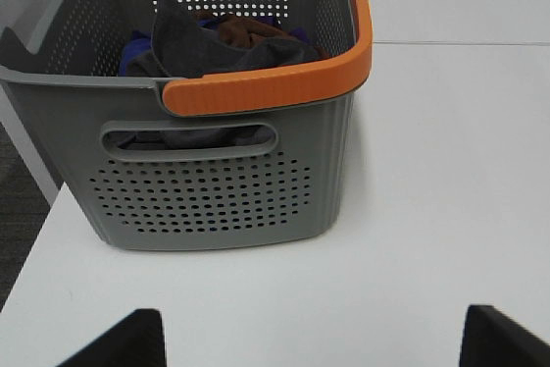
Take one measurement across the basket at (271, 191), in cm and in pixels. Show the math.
Physical span ≈ 22.7 cm
Edge pixels: (25, 125), (347, 125)
Span in pixels = 347 - 25 = 322 px
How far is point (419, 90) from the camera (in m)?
0.63
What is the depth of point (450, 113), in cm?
59.8
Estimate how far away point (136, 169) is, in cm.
35.6
